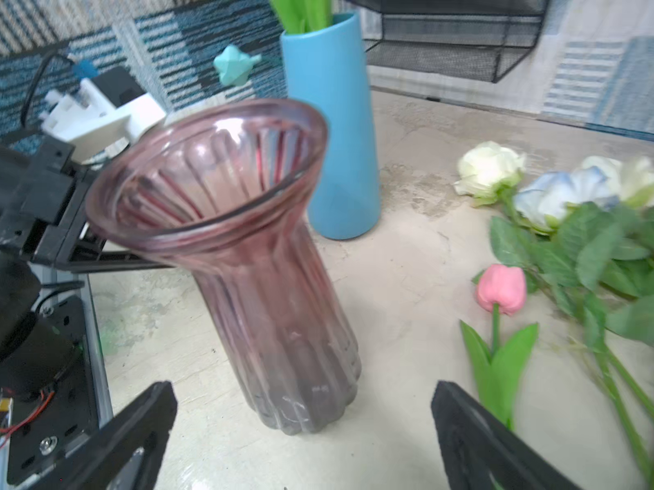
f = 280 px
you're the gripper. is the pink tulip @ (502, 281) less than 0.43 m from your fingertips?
Yep.
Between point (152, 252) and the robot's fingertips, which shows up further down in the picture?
The robot's fingertips.
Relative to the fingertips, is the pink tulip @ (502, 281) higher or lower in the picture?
Higher.
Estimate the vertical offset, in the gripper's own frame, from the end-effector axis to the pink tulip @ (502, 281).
Down by 0.052 m.
